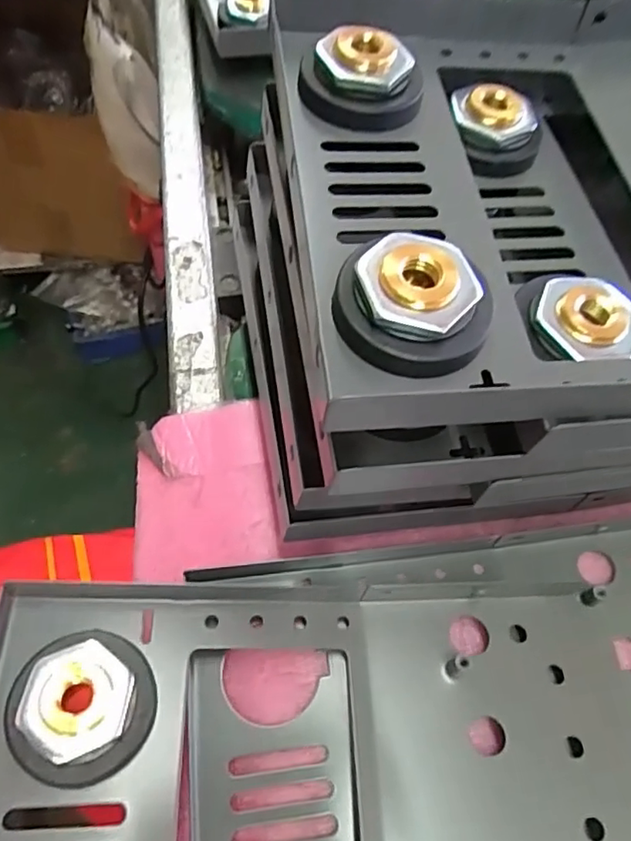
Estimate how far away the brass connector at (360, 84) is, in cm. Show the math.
Edge pixels: (297, 80), (423, 80)
Actual span ~ 3.7 cm
Span in pixels = 423 - 297 = 126 px
Focal length ~ 600 px
Depth = focal length * actual span / span in pixels = 600 * 3.7 / 126 = 17.6 cm
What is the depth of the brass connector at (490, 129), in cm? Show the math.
Edge pixels: (496, 82), (496, 177)
Actual span ~ 3.1 cm
Span in pixels = 177 - 82 = 95 px
Depth = focal length * actual span / span in pixels = 600 * 3.1 / 95 = 19.6 cm
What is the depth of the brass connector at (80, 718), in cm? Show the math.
Edge pixels: (80, 634), (80, 788)
Actual span ~ 4.2 cm
Span in pixels = 788 - 634 = 154 px
Depth = focal length * actual span / span in pixels = 600 * 4.2 / 154 = 16.4 cm
